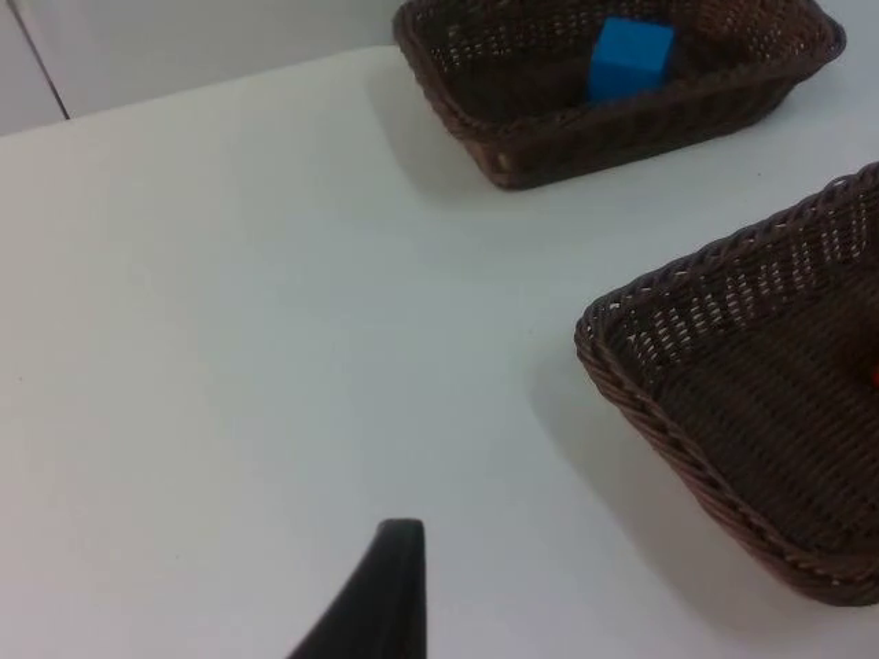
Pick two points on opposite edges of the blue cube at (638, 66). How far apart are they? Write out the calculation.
Physical span ≈ 5.3 cm
Edge pixels: (591, 58), (667, 71)
Span in pixels = √((667 - 591)² + (71 - 58)²) = 77 px
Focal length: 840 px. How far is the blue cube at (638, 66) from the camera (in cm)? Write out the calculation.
Depth = focal length × physical span / span in pixels = 840 × 5.3 / 77 = 57.8 cm
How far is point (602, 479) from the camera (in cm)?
45.3
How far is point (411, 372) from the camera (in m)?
0.509
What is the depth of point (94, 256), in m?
0.595
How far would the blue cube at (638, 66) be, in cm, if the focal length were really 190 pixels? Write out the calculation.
Depth = focal length × physical span / span in pixels = 190 × 5.3 / 77 = 13.1 cm
